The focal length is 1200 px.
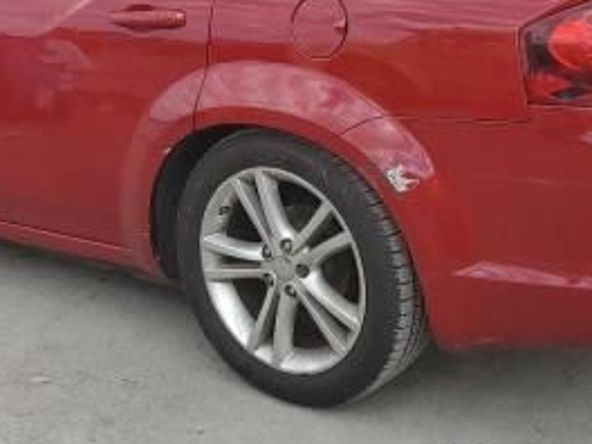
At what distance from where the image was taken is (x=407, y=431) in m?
3.11

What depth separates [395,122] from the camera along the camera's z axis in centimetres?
279

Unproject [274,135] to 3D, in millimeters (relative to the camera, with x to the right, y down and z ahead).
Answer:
(-54, -218, 3029)

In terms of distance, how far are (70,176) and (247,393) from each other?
83 cm

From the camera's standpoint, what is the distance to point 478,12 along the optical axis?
2.63m

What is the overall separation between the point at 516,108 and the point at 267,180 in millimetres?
738

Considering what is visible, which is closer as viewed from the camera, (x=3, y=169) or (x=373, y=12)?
(x=373, y=12)

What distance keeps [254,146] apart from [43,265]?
1569 millimetres

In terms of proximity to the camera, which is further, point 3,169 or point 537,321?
point 3,169

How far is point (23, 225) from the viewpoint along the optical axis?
382cm

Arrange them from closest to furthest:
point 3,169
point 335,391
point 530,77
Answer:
point 530,77, point 335,391, point 3,169

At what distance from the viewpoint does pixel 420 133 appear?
9.07 ft

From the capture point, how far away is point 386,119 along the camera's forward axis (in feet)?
9.18

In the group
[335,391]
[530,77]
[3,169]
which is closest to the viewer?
[530,77]

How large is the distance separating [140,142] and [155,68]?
0.71 feet

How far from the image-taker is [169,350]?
3624 mm

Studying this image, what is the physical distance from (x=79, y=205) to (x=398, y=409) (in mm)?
1121

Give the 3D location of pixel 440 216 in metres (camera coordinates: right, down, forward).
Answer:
(0.33, -0.01, 2.78)

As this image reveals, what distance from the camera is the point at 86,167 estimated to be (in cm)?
349

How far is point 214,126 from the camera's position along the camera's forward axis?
3132 millimetres

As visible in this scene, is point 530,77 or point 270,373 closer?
point 530,77

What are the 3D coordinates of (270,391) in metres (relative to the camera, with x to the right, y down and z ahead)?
(-0.07, 0.45, 3.28)

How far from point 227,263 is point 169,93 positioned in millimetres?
490
